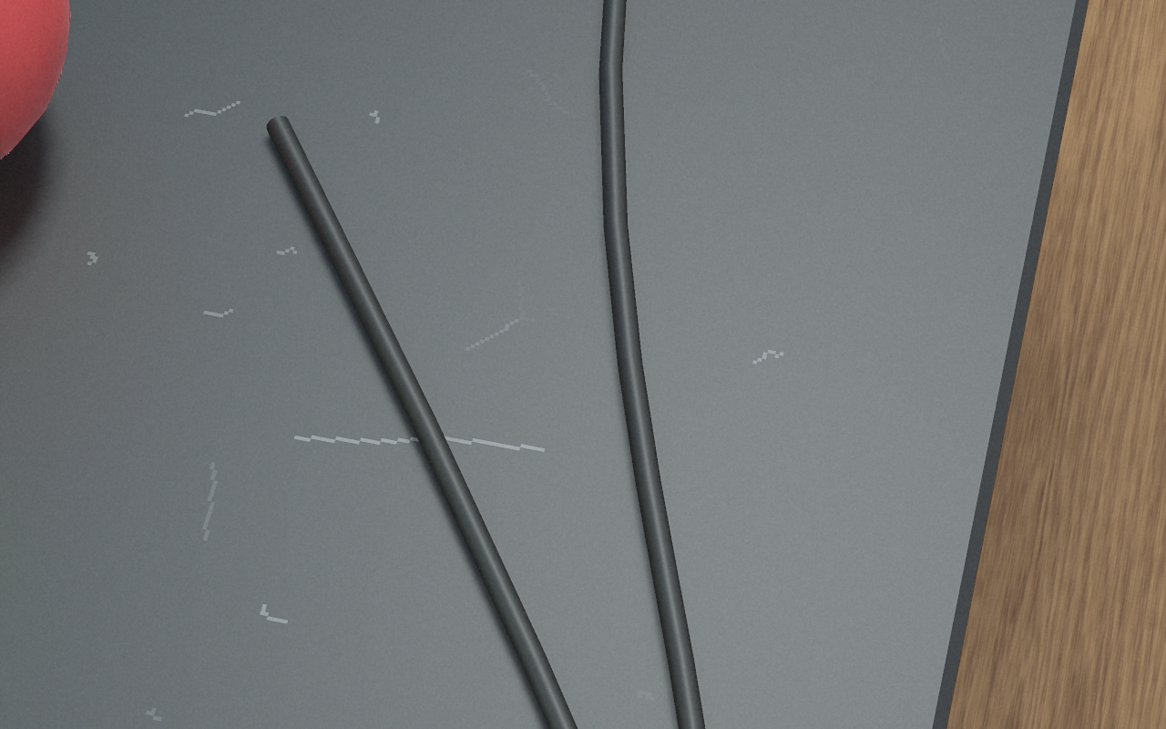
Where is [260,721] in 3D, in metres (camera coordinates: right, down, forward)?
(-0.050, 0.055, 0.590)

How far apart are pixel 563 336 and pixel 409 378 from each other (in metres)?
0.028

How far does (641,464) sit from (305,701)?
0.067 metres

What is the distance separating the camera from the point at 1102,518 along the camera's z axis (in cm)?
143.2

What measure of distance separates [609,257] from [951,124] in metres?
0.066

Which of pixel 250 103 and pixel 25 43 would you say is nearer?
pixel 25 43

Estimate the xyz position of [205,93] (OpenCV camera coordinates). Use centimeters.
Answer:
(-6.5, -4.7, 65.8)

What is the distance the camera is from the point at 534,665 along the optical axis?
0.591 meters

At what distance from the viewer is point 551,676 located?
1.937 ft

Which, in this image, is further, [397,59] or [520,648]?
[397,59]

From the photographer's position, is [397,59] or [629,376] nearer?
[629,376]

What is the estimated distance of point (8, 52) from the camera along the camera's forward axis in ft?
2.011

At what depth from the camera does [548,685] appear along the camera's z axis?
589 millimetres

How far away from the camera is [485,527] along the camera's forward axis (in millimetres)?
606

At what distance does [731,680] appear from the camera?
23.40 inches

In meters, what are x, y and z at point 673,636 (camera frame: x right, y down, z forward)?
(0.014, 0.042, 0.594)

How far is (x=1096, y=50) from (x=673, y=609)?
0.992 m

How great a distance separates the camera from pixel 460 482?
61.0 cm

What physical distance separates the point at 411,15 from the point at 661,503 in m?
0.111

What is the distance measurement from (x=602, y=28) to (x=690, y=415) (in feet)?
0.261

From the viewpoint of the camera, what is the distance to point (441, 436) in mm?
615
